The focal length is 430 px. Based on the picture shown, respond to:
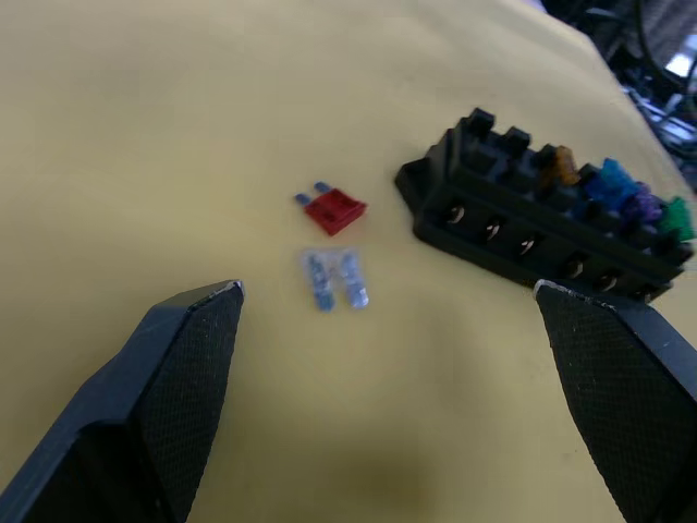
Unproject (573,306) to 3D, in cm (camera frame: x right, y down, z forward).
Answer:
(4.6, 1.0, 8.5)

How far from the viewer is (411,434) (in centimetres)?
10.4

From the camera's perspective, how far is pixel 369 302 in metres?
0.127

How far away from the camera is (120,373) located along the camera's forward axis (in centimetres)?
6.1

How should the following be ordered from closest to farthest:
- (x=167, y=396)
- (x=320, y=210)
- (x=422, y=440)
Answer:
(x=167, y=396)
(x=422, y=440)
(x=320, y=210)

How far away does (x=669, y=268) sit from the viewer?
0.481 feet

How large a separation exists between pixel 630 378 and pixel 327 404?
0.063m

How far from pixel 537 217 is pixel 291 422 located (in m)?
0.103

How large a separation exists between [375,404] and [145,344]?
6.0 cm

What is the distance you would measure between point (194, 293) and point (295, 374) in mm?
34

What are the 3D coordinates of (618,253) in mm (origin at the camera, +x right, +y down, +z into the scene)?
(95, -1, 146)

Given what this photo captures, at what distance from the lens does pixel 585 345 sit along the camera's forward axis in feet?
0.269

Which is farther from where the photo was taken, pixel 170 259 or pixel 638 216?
pixel 638 216

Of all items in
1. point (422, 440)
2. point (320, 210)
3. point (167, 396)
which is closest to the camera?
point (167, 396)

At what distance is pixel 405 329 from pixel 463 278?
38mm

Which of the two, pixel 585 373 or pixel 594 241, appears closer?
pixel 585 373

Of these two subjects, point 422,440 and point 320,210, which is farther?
point 320,210

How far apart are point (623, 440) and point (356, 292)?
2.89 inches

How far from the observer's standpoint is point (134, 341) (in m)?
0.067

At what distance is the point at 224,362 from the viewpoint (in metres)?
0.086

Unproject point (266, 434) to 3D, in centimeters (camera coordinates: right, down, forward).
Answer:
(-1.7, 3.8, 9.2)

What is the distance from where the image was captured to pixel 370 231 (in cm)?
14.9

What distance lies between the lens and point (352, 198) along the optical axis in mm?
146
